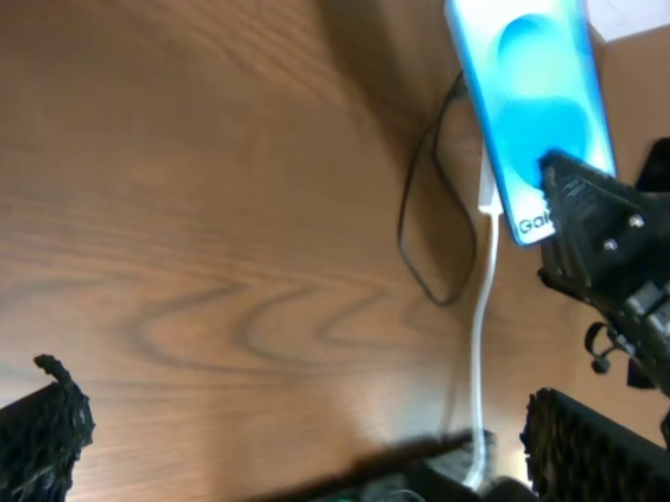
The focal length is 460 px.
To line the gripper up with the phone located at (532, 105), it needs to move 0.131 meters to the right.
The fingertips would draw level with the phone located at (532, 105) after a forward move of 0.204 meters.
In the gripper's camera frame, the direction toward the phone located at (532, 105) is up.
